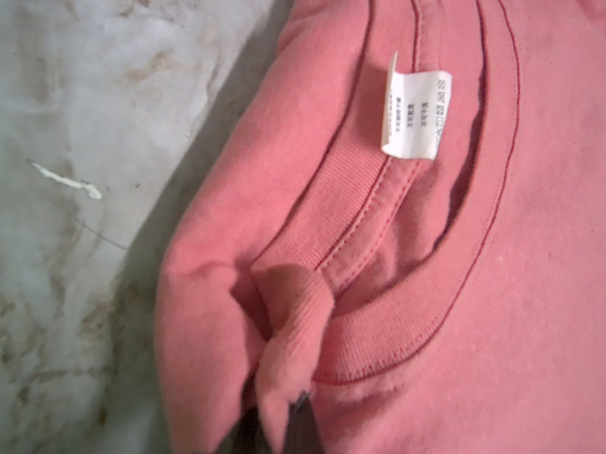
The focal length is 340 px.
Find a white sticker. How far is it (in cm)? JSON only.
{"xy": [417, 94], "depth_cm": 11.1}
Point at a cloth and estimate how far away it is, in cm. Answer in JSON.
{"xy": [455, 294], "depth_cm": 11.2}
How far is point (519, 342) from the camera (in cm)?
12.4
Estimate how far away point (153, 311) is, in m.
0.10
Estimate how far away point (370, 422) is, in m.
0.10
